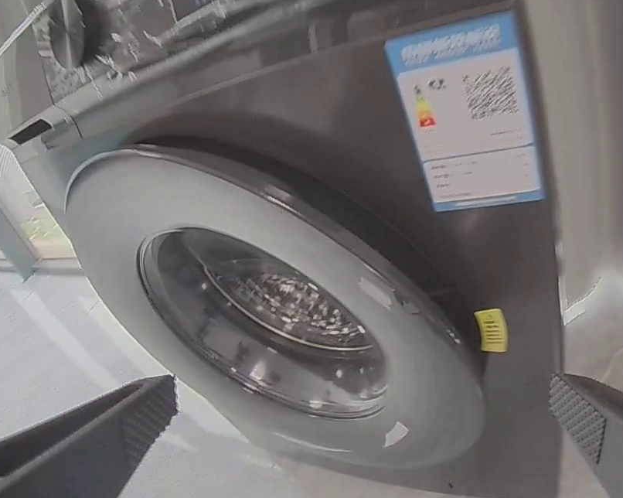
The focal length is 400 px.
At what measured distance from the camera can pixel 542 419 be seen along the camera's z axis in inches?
14.32

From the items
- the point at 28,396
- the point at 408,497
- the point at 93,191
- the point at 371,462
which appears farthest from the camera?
the point at 28,396

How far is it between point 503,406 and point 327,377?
0.235m

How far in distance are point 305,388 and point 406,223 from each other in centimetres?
35.0

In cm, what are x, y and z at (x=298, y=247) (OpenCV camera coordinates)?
(-0.9, -0.1, 27.7)

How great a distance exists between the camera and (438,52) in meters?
0.178

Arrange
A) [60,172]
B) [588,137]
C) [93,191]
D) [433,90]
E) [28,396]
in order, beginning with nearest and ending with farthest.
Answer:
[433,90] < [93,191] < [60,172] < [588,137] < [28,396]

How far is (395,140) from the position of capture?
8.74 inches

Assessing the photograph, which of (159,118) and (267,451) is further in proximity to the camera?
(267,451)

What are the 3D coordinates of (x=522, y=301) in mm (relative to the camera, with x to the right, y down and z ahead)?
(149, 42, 267)

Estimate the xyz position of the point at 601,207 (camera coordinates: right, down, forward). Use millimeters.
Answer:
(564, -63, 663)

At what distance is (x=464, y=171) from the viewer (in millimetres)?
217

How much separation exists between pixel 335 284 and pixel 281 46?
16.6cm

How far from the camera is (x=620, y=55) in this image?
47.0 cm

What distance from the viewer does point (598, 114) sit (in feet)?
1.838

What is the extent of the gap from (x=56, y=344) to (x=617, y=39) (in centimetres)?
203.3

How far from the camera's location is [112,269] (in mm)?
450

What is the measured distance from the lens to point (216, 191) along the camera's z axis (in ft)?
0.878

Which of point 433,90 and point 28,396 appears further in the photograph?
point 28,396

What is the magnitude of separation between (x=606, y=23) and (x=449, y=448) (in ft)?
2.088

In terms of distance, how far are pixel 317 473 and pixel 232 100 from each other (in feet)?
2.465

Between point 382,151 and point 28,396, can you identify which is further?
point 28,396

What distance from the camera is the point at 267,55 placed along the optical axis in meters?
0.216
